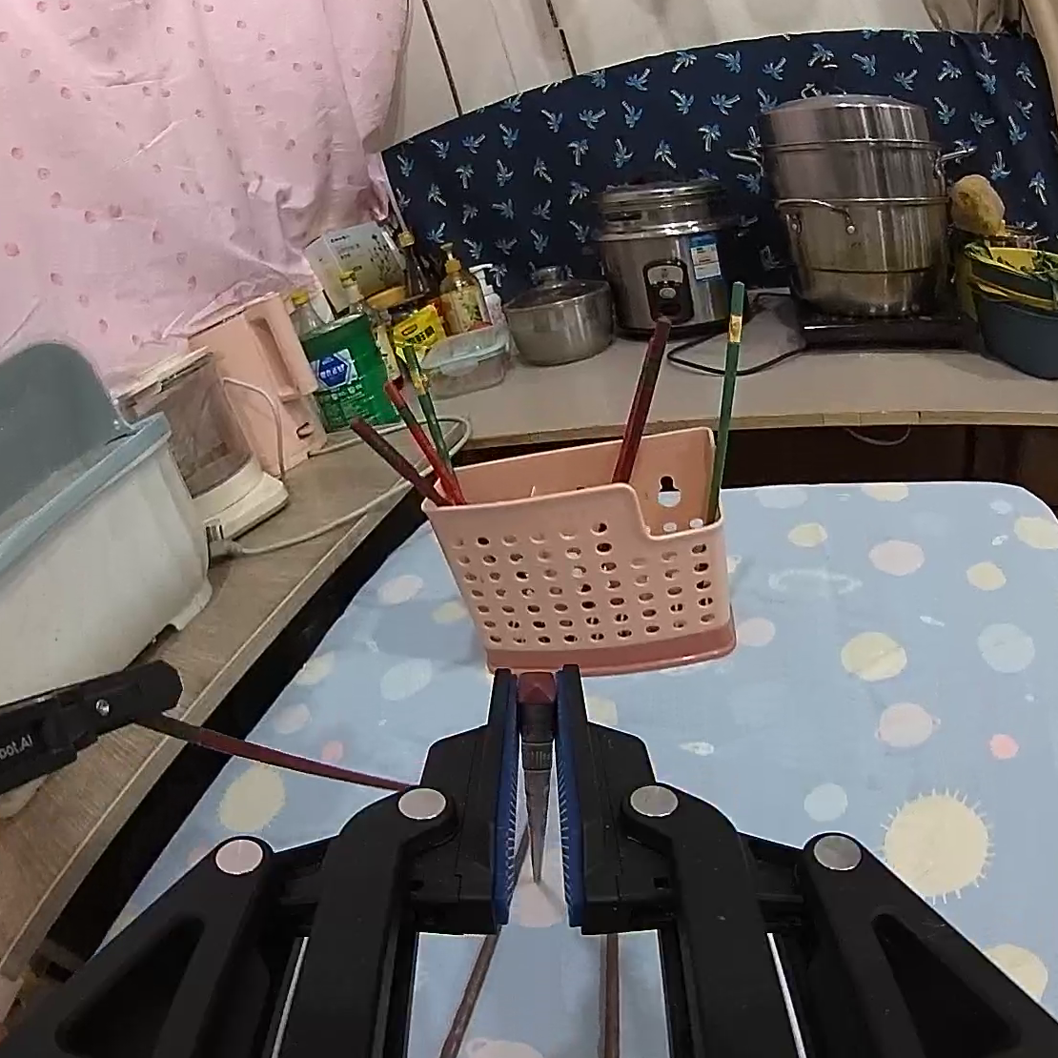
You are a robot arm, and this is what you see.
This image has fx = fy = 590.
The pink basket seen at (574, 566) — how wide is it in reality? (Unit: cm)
17.7 cm or so.
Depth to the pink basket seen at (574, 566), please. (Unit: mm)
Depth: 368 mm.
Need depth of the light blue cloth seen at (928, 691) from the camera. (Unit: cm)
I'd say 30.5 cm.
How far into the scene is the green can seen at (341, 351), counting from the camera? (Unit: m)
Somewhere near 0.807 m.
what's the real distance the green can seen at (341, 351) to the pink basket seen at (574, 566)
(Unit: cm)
It's about 61.5 cm.
